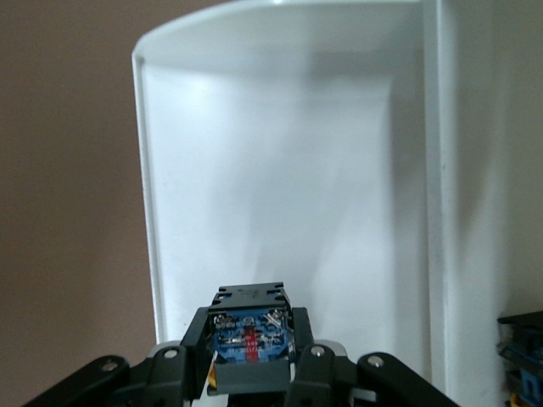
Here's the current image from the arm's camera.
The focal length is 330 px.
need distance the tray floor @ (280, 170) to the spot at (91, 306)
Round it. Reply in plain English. The straight-line distance between the tray floor @ (280, 170) and the spot at (91, 306) is 11 inches.
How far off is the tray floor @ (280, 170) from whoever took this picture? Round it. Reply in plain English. The scene depth at the tray floor @ (280, 170) is 9 inches.
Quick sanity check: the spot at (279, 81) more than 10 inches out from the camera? No.
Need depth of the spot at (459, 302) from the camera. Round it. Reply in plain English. Measured from the camera, the spot at (459, 302) is 9 inches away.
